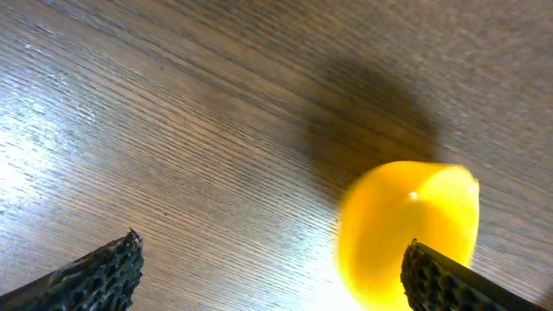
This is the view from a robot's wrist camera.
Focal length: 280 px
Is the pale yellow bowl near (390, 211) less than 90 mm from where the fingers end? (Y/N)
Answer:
Y
